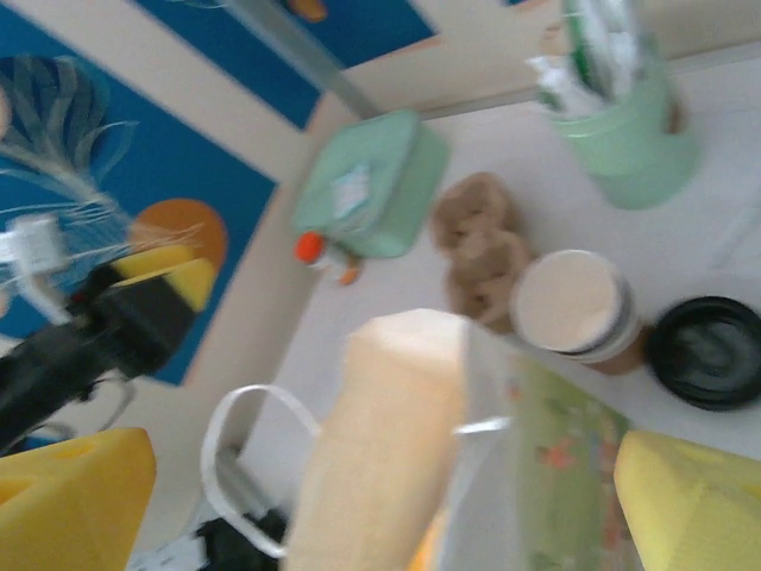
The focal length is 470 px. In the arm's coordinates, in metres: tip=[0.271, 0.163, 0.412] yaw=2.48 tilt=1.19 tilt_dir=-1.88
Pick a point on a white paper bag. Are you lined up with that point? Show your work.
White paper bag: at (416, 477)
Where the gripper would land if it went straight down: (739, 559)
Gap right in the picture: about -0.130 m
Gap up in the picture: about 0.040 m
Picture right, in the arm's axes = (cos(yaw), sin(yaw)) = (cos(2.48), sin(2.48)) = (-0.789, 0.614)
Picture up, in the arm's axes = (-sin(yaw), cos(yaw)) = (-0.614, -0.789)
Move = gap right * picture right + gap up * picture up = -0.130 * (-0.789, 0.614) + 0.040 * (-0.614, -0.789) = (0.078, -0.111) m
Target = tip + move = (0.271, 0.163) + (0.078, -0.111) = (0.349, 0.052) m
Length of the move = sqrt(0.078^2 + (-0.111)^2) = 0.136 m
Lined up (within 0.02 m)? 0.136 >= 0.02, so no
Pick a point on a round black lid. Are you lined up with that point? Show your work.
Round black lid: at (710, 350)
Where the gripper would land if it went straight down: (739, 559)
Gap right in the picture: about 0.039 m (as if seen from straight overhead; perspective puts the point's pixel left of the landing spot)
Gap up in the picture: about 0.144 m
Picture right, in the arm's axes = (cos(yaw), sin(yaw)) = (cos(2.48), sin(2.48)) = (-0.789, 0.614)
Picture up, in the arm's axes = (-sin(yaw), cos(yaw)) = (-0.614, -0.789)
Move = gap right * picture right + gap up * picture up = 0.039 * (-0.789, 0.614) + 0.144 * (-0.614, -0.789) = (-0.119, -0.090) m
Target = tip + move = (0.271, 0.163) + (-0.119, -0.090) = (0.152, 0.073) m
Length of the move = sqrt((-0.119)^2 + (-0.090)^2) = 0.149 m
Lined up (within 0.02 m)? 0.149 >= 0.02, so no
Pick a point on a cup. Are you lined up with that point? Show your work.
Cup: at (579, 307)
Where the gripper would land if it went straight down: (739, 559)
Gap right in the picture: about -0.029 m
Gap up in the picture: about 0.169 m
Picture right, in the arm's axes = (cos(yaw), sin(yaw)) = (cos(2.48), sin(2.48)) = (-0.789, 0.614)
Picture up, in the arm's axes = (-sin(yaw), cos(yaw)) = (-0.614, -0.789)
Move = gap right * picture right + gap up * picture up = -0.029 * (-0.789, 0.614) + 0.169 * (-0.614, -0.789) = (-0.081, -0.151) m
Target = tip + move = (0.271, 0.163) + (-0.081, -0.151) = (0.190, 0.012) m
Length of the move = sqrt((-0.081)^2 + (-0.151)^2) = 0.171 m
Lined up (within 0.02 m)? 0.171 >= 0.02, so no
